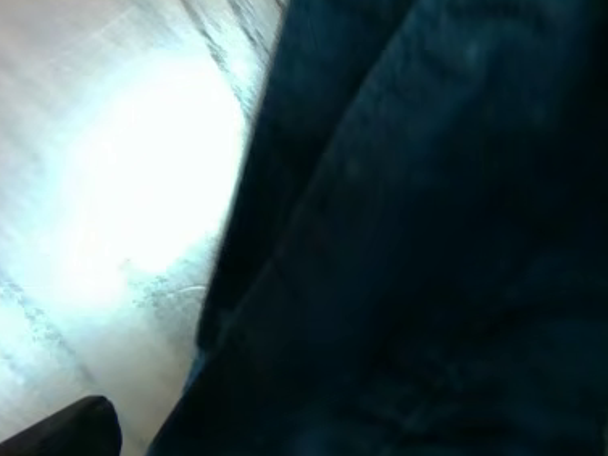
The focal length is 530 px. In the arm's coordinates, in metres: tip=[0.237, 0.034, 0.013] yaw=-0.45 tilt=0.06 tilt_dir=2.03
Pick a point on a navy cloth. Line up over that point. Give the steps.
Navy cloth: at (555, 215)
Going straight down, the gripper lands at: (364, 343)
Offset right in the image ≈ 0.036 m
Offset up in the image ≈ 0.033 m
Image right, in the arm's axes = (cos(yaw), sin(yaw)) = (cos(-0.45), sin(-0.45)) = (0.900, -0.435)
Image up, in the arm's axes = (-sin(yaw), cos(yaw)) = (0.435, 0.900)
Move = offset right × image right + offset up × image up = 0.036 × (0.900, -0.435) + 0.033 × (0.435, 0.900) = (0.047, 0.014) m
Target = tip + move = (0.237, 0.034) + (0.047, 0.014) = (0.284, 0.048) m
Distance to move = √(0.047² + 0.014²) = 0.049 m
Already lined up (within 0.02 m)? 0.049 ≥ 0.02, so no
